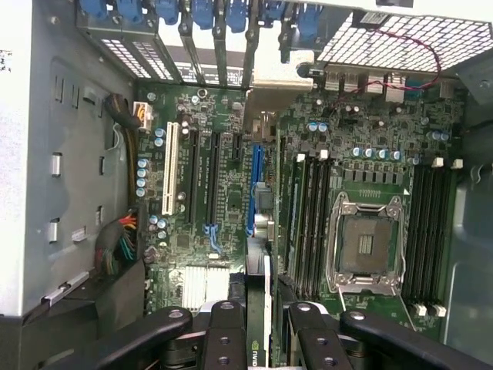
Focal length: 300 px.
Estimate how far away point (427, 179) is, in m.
0.300
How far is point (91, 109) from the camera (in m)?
0.210
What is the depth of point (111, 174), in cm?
25.2
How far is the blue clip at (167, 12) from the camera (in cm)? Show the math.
Actual span ≈ 1.2 cm
Edges: (156, 12), (178, 12)
Span in the image = 178 - 156 = 22 px
Distance from the camera = focal length · actual span / span in the image = 300 · 1.2 / 22 = 16.4 cm
